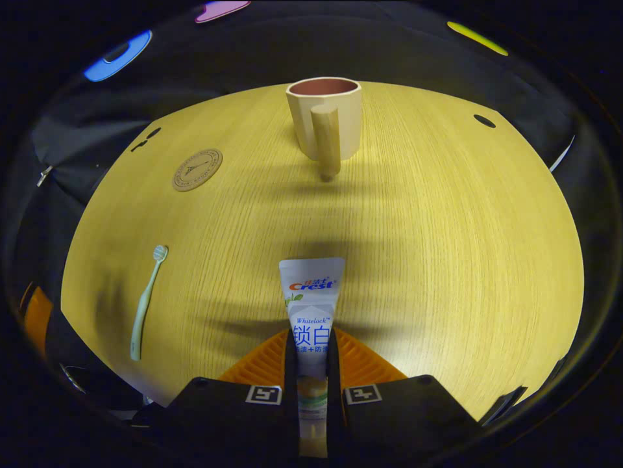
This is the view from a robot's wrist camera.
The distance from the camera to the surface at (317,298) is 13.8 cm.
The distance from the camera to the beige cup @ (325,119) comes out to 14.1 cm.
Comparing the pale green toothbrush @ (146,302) and the surface at (458,158), the smaller distance from the camera belongs to the pale green toothbrush @ (146,302).
The estimated depth of the surface at (200,308) from the camera is 17.9 cm.
Relative to the camera, the surface at (137,190) sits at a depth of 29.1 cm.
